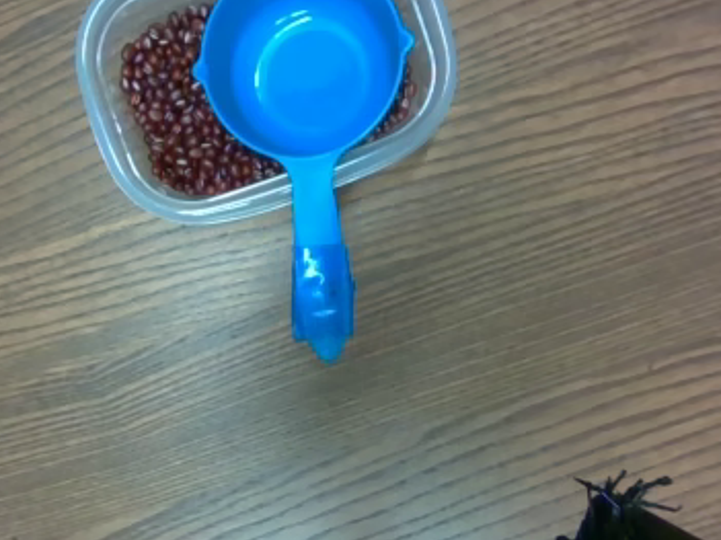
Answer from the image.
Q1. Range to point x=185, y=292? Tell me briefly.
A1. Looking through the camera, point x=185, y=292 is about 361 mm away.

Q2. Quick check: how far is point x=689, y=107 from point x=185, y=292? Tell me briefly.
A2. The estimated distance from point x=185, y=292 to point x=689, y=107 is 285 mm.

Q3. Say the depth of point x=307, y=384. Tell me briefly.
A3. From the viewpoint of this photo, point x=307, y=384 is 371 mm away.

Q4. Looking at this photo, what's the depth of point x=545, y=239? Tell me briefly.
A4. Looking through the camera, point x=545, y=239 is about 377 mm away.

